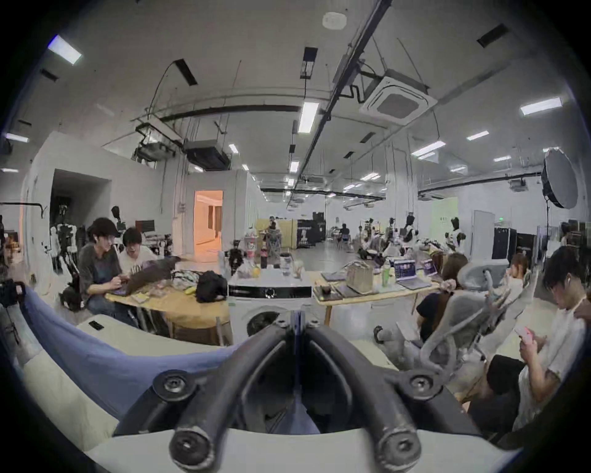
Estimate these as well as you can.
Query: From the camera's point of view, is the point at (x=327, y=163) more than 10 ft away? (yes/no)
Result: Yes
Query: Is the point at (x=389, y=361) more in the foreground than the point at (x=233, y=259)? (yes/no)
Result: Yes
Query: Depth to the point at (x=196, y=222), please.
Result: ~18.4 ft
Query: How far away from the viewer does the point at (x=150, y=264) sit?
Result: ~3.4 ft
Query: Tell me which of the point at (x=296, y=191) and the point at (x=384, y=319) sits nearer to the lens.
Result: The point at (x=384, y=319)
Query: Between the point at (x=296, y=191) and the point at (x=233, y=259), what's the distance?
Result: ~21.6 ft
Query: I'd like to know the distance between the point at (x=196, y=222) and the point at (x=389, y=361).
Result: ~21.3 ft
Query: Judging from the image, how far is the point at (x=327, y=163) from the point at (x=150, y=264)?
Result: ~29.4 ft
